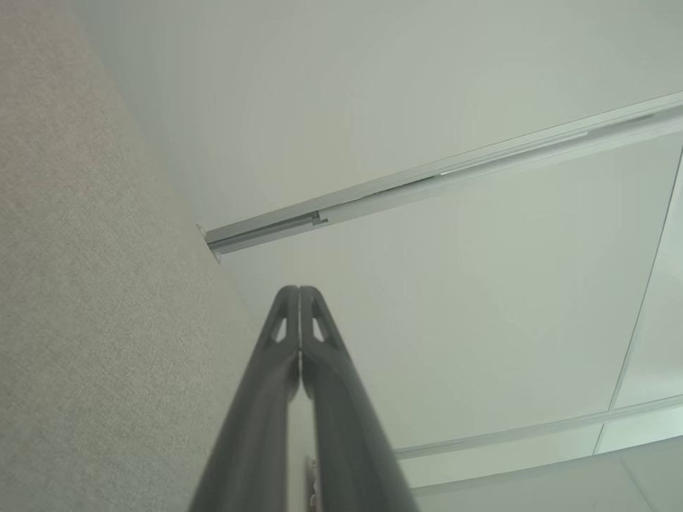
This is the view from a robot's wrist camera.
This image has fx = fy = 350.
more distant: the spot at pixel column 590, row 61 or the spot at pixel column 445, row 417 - The spot at pixel column 445, row 417
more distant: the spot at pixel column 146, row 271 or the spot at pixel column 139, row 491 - The spot at pixel column 146, row 271
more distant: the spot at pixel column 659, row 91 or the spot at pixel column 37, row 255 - The spot at pixel column 659, row 91
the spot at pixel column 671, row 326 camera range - 107.9 centimetres
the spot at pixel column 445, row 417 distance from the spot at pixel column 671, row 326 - 72.2 centimetres
